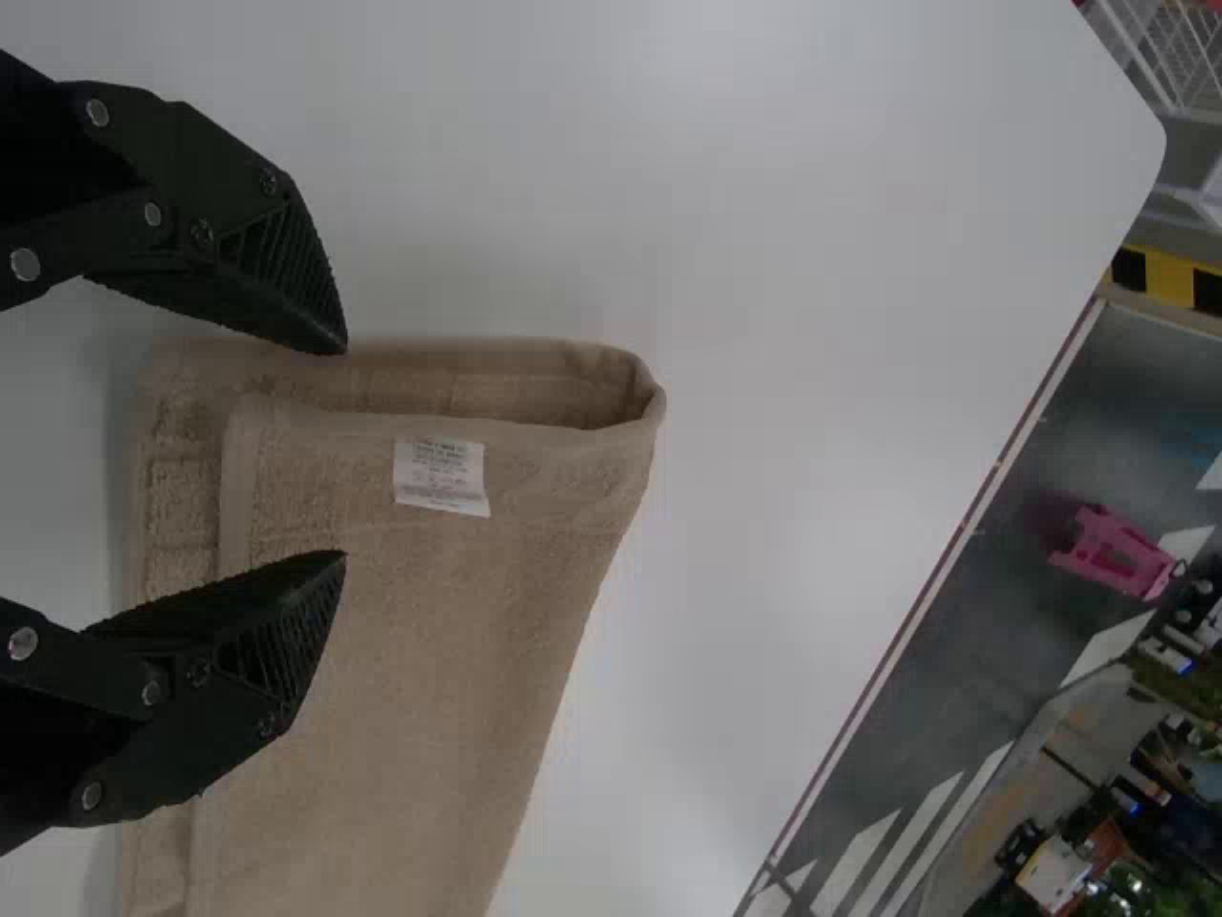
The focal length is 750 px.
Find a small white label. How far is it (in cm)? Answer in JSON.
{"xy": [440, 472], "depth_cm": 23.9}
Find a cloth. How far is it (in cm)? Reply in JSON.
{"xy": [388, 803], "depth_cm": 32.6}
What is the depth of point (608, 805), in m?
0.469
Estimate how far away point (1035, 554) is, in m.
3.755
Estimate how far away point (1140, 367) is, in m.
3.314
